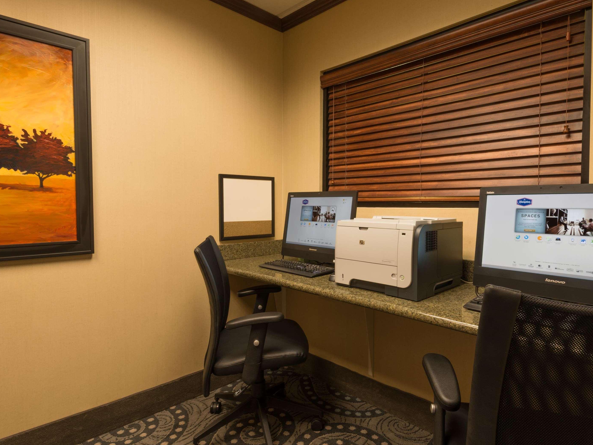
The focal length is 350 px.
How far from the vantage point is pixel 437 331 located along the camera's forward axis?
1880mm

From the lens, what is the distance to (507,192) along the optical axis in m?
1.43

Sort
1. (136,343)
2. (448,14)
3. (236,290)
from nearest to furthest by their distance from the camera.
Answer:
(448,14) < (136,343) < (236,290)

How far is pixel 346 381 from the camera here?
2.35 meters

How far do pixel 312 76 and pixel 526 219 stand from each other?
6.01ft

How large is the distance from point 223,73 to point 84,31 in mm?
815

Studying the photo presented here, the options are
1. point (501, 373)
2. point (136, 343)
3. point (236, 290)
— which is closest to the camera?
point (501, 373)

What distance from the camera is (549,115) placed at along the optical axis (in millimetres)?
1544

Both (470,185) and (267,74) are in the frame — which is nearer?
(470,185)

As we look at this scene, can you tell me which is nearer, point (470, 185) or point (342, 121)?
point (470, 185)

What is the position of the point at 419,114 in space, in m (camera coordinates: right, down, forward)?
(0.74, -0.65, 2.04)

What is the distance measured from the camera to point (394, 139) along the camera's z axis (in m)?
2.18

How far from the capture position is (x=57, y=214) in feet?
6.14

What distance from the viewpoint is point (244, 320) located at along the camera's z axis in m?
1.59

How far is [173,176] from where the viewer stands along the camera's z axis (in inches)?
88.9

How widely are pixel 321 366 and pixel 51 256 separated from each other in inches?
69.7

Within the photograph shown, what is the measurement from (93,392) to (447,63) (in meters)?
2.65

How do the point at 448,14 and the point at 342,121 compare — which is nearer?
the point at 448,14

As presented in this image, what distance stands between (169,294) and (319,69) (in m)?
1.85

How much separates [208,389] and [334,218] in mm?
1131

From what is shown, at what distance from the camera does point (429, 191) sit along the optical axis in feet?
6.62

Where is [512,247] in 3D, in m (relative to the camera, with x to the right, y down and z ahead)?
(0.90, 0.10, 1.40)

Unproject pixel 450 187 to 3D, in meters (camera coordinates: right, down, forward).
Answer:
(0.88, -0.20, 1.91)
